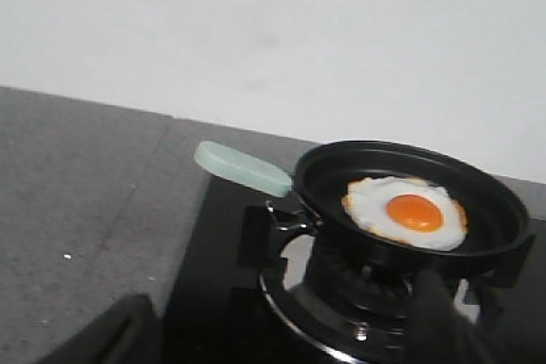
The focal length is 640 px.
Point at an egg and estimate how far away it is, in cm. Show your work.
Position in the image: (414, 212)
Opposite edges: (349, 194), (466, 226)
Size in the image = sqrt((466 - 349)^2 + (226 - 194)^2) = 121 px
True size: about 8.7 cm
Depth = focal length * true size / size in the image = 640 * 8.7 / 121 = 46.0 cm
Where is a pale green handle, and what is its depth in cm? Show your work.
Position in the image: (230, 164)
Opposite edges: (196, 151), (291, 187)
Size in the image = sqrt((291 - 196)^2 + (187 - 151)^2) = 102 px
True size: about 6.2 cm
Depth = focal length * true size / size in the image = 640 * 6.2 / 102 = 38.9 cm
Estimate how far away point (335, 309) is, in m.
0.439
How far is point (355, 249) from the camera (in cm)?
39.9
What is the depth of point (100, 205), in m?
0.530
